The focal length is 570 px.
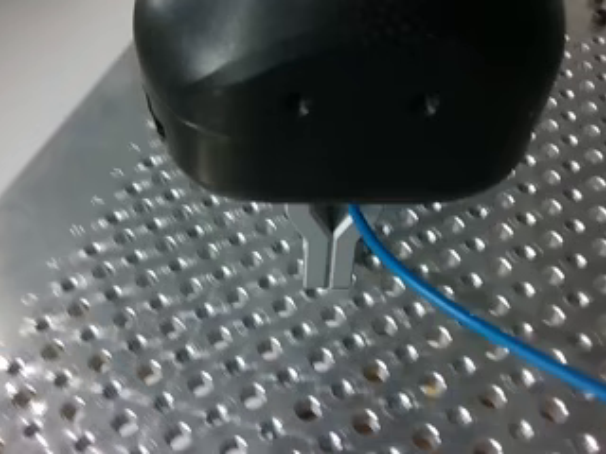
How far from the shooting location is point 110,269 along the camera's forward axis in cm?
24.5

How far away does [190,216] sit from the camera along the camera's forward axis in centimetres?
26.3

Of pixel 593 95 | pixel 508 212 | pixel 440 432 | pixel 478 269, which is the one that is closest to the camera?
pixel 440 432

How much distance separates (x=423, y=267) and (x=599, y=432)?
85 mm

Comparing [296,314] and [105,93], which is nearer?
[296,314]

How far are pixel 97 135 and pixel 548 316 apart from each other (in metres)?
0.23

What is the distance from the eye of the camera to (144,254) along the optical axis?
248 millimetres

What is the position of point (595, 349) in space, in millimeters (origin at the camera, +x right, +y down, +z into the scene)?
(106, 44, 211)

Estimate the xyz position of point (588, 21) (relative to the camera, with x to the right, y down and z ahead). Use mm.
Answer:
(176, -127, 366)

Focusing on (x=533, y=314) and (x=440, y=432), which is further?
(x=533, y=314)

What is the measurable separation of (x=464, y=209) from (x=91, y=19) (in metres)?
0.29

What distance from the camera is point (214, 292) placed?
23.3 centimetres

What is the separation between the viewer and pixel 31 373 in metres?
0.21

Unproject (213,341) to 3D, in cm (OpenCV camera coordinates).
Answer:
(-3.5, 4.4, 22.0)

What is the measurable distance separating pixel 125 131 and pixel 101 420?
0.16m

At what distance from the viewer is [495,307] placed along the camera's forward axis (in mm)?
225

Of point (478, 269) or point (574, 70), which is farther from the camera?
point (574, 70)

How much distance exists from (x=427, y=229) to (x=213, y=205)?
99 millimetres

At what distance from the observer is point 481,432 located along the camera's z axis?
0.627 ft

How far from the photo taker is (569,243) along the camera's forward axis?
24.5 centimetres

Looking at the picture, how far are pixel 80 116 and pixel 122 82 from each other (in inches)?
1.41

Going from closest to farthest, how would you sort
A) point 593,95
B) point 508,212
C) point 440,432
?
point 440,432, point 508,212, point 593,95

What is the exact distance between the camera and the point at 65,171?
0.941 ft
